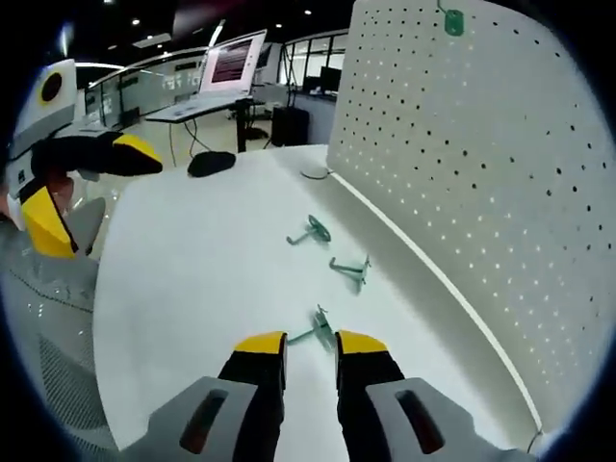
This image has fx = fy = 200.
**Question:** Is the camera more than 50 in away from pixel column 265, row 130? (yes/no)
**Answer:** Yes.

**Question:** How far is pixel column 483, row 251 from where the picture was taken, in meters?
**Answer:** 0.168 m.

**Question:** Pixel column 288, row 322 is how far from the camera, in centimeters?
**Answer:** 17.2 cm.

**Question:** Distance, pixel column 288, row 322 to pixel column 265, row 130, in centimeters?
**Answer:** 344.6 cm.

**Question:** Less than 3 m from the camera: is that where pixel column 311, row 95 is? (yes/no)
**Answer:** Yes.

